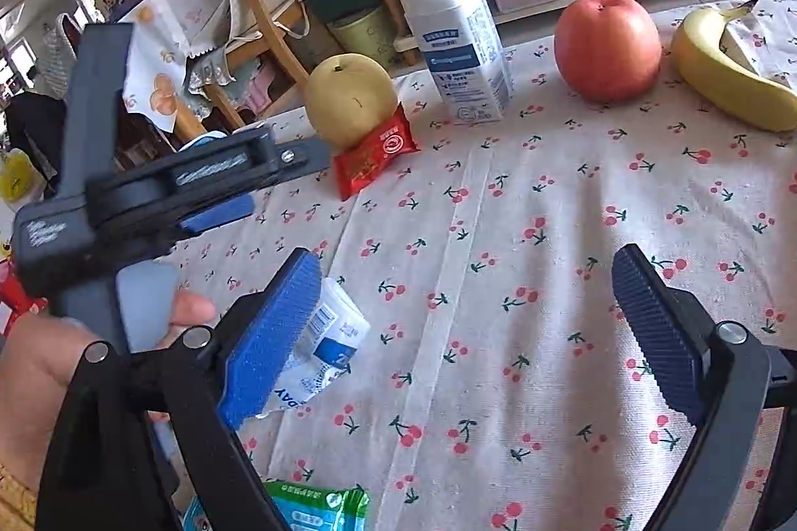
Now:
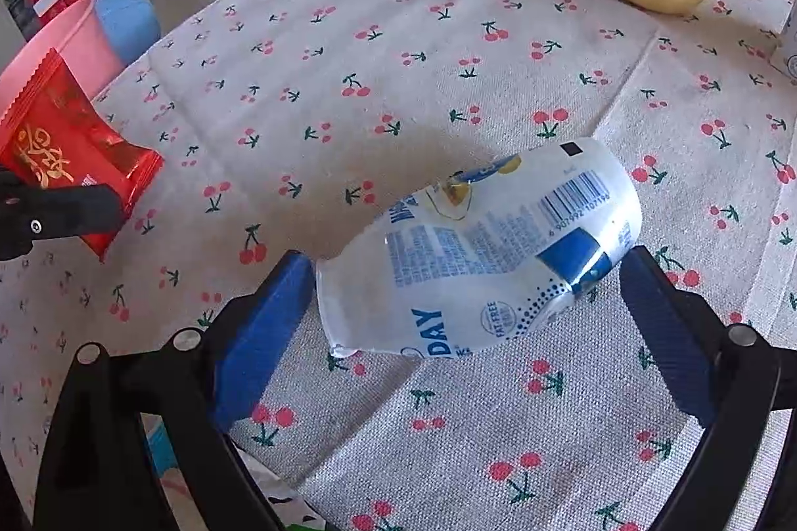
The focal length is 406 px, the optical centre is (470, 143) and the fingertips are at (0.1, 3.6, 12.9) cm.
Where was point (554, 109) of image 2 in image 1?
[321, 243]
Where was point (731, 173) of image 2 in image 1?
[420, 219]
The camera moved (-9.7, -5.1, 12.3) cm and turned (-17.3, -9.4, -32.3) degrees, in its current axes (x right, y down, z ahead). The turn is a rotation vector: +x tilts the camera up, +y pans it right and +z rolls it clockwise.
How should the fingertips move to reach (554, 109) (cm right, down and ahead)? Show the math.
In image 1: (321, 243)
Lens distortion: too large to triangulate
Estimated depth ~ 16.5 cm
Right of the camera = (x - centre x) * depth / focal length = (554 - 470) * 16.5 / 406 = 3.4 cm
Down from the camera = (y - centre y) * depth / focal length = (109 - 143) * 16.5 / 406 = -1.4 cm
From the fingertips = (right, down, depth) - fingertips = (3.4, -1.4, 16.5) - (0.1, 3.6, 12.9) = (3.3, -5.0, 3.6) cm
Between the fingers? no
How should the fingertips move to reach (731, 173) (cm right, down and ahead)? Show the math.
In image 1: (420, 219)
Lens distortion: too large to triangulate
Estimated depth ~ 13.8 cm
Right of the camera ~ 10.5 cm
Down from the camera ~ 1.2 cm
From the fingertips = (right, down, depth) - fingertips = (10.5, 1.2, 13.8) - (0.1, 3.6, 12.9) = (10.4, -2.4, 0.9) cm
Between the fingers? no
